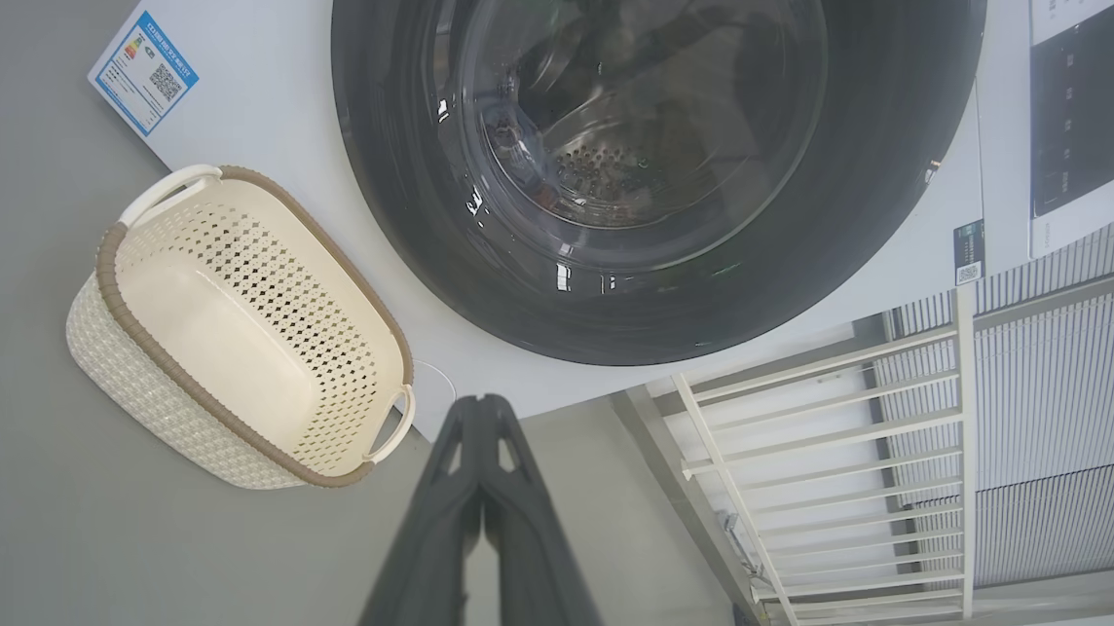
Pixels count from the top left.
(1) Determine whether the basket is wider than 67cm.
Solution: no
(2) Which of these is closer to the viewer: the white washing machine or the basket? Use a full sentence.
Solution: Measured from the camera, the closer of the white washing machine and the basket is the white washing machine.
